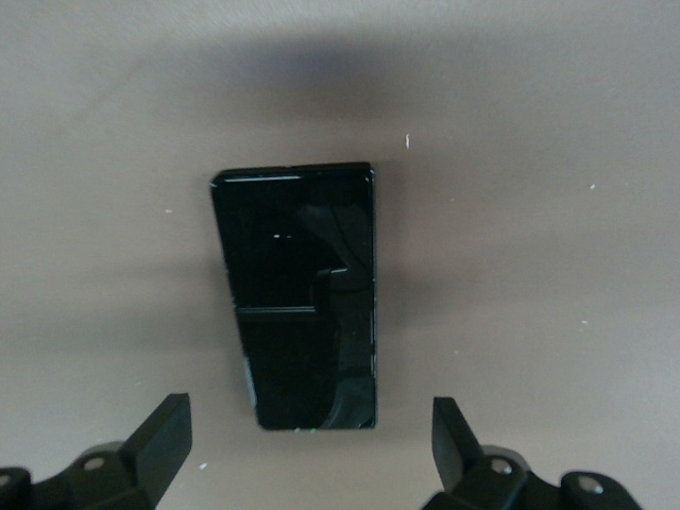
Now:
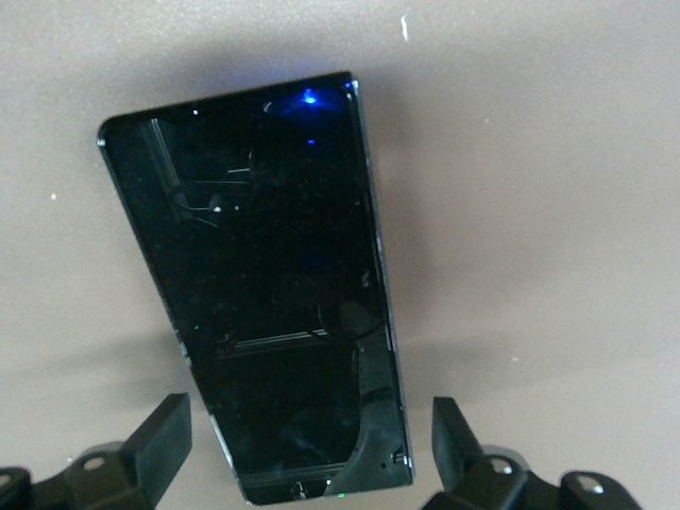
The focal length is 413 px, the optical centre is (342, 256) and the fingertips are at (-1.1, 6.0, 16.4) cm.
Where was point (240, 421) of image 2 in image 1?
[265, 370]
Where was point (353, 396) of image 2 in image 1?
[333, 368]
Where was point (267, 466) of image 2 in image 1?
[280, 404]
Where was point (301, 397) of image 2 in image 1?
[307, 360]
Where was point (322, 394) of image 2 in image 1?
[320, 361]
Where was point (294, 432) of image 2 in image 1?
[300, 384]
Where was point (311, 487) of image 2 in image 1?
[307, 423]
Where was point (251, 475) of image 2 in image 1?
[268, 408]
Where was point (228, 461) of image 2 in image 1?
[252, 397]
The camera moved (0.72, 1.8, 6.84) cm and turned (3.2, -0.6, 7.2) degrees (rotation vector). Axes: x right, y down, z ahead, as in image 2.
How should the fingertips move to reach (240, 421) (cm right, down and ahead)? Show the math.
Match in image 1: (265, 370)
Lens distortion: small
With the camera's turn undone = (265, 370) rotated by (-3.2, 0.6, -7.2) degrees = (285, 404)
Parallax in x = 285 - 240 = 45 px
Pixels from centre = 285 - 342 = -57 px
Depth = (focal length · move right - pixels from centre · move ahead) / parallax = (413 · 0.72 - (-57) · 6.84) / 45 = (297.36 - (-389.88)) / 45 = 687.24 / 45 = 15.3 cm
Right of the camera = (x - centre x) · depth / focal length = (240 - 342) · 15.3 / 413 = -3.8 cm
Down from the camera = (y - centre y) · depth / focal length = (421 - 256) · 15.3 / 413 = 6.1 cm
From the fingertips = (right, down, depth) - fingertips = (-3.8, 6.1, 15.3) - (-1.1, 6.0, 16.4) = (-2.7, 0.1, -1.1) cm
Between the fingers? maybe
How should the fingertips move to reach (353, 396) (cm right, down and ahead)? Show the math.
Match in image 1: (333, 368)
Lens distortion: small
With the camera's turn undone = (333, 368) rotated by (-3.2, 0.6, -7.2) degrees = (353, 393)
Parallax in y = 393 - 396 = -3 px, too small to triangulate
Depth by eye ≈ 14.7 cm
Right of the camera = (x - centre x) · depth / focal length = (353 - 342) · 14.7 / 413 = 0.4 cm
Down from the camera = (y - centre y) · depth / focal length = (396 - 256) · 14.7 / 413 = 5.0 cm
From the fingertips = (right, down, depth) - fingertips = (0.4, 5.0, 14.7) - (-1.1, 6.0, 16.4) = (1.5, -1.0, -1.7) cm
Between the fingers? maybe
